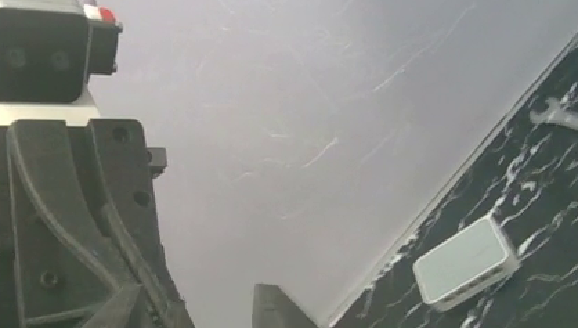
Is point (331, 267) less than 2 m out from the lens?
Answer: Yes
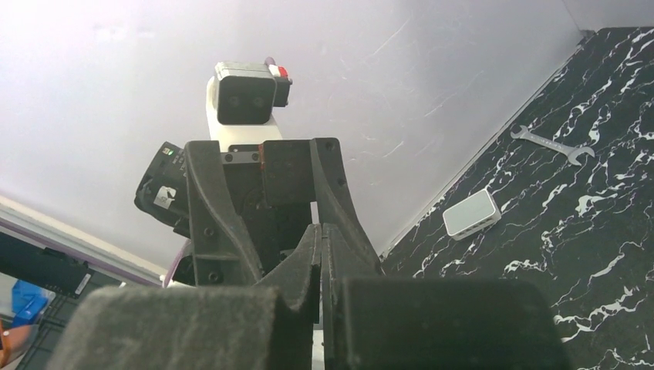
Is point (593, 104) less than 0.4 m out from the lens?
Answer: No
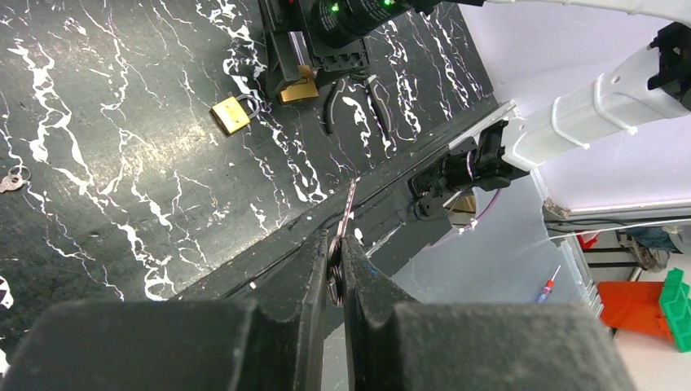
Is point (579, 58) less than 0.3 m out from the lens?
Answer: No
